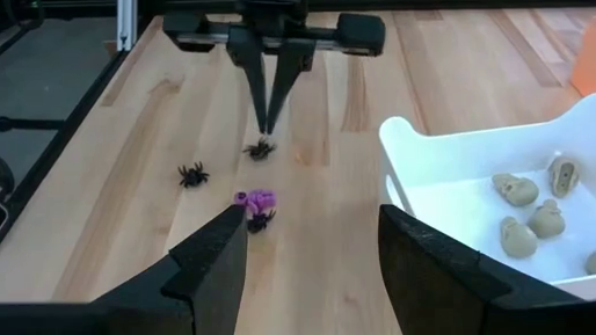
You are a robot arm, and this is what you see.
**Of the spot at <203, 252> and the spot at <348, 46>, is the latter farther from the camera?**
Yep.

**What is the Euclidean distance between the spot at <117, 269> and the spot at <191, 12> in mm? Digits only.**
450

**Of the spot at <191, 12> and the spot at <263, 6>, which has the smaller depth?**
spot at <263, 6>

